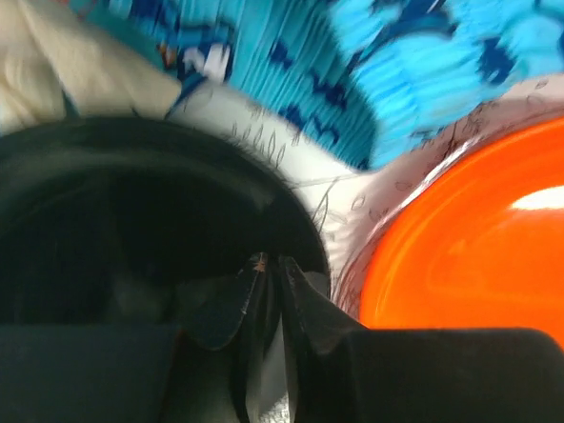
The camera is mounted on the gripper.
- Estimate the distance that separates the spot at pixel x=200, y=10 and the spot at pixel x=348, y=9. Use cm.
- 3.8 centimetres
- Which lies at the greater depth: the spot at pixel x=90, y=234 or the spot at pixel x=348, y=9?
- The spot at pixel x=90, y=234
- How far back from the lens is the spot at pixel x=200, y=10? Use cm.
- 9.4 centimetres
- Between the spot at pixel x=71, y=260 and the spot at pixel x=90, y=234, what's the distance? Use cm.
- 1.2 centimetres
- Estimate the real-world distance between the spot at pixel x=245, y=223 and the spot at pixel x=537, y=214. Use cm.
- 10.9 centimetres
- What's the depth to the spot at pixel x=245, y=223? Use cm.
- 13.5 centimetres
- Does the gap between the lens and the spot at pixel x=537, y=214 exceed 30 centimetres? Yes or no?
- No
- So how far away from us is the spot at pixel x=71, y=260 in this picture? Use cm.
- 13.2 centimetres
